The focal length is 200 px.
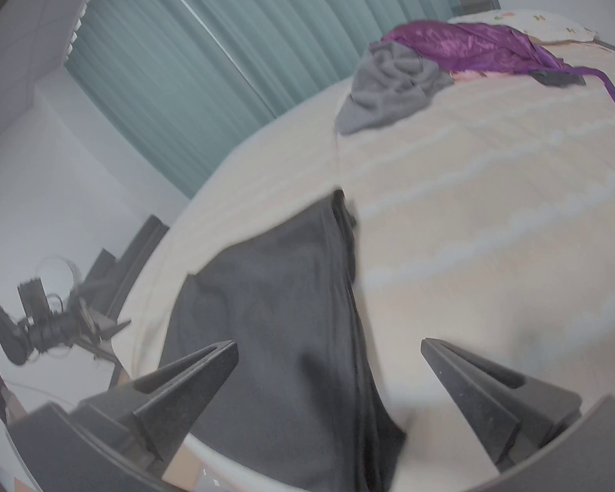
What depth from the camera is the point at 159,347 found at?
0.285 meters

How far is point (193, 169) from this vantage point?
6.620ft

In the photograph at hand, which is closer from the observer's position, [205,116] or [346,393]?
[346,393]

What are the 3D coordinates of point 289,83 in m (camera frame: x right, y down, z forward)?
(-0.152, -1.194, 1.243)

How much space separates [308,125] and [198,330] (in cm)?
58.1

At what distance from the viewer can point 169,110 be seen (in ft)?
4.832

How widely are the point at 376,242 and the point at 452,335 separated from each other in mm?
93

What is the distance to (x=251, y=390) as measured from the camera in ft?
0.428

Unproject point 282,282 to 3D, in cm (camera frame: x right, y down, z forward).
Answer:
(-2.3, 3.3, 18.0)

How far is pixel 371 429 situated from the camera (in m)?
0.081

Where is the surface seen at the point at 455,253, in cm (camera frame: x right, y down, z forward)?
(10.1, 0.5, 11.7)

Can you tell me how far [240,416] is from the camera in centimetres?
12.1

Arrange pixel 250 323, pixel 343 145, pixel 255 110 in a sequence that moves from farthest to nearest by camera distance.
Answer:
1. pixel 255 110
2. pixel 343 145
3. pixel 250 323

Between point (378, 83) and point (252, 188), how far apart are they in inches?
13.26

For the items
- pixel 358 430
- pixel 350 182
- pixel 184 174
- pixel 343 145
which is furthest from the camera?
pixel 184 174

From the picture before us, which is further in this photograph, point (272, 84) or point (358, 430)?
point (272, 84)

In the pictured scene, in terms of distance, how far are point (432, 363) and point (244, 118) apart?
1.922 meters

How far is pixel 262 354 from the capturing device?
0.144m

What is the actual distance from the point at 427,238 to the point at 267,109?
1.738 meters

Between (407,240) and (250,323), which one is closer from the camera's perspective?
(407,240)

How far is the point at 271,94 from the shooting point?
1325 mm

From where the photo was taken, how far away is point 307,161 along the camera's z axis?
0.358m

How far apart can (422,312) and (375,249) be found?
0.213 feet
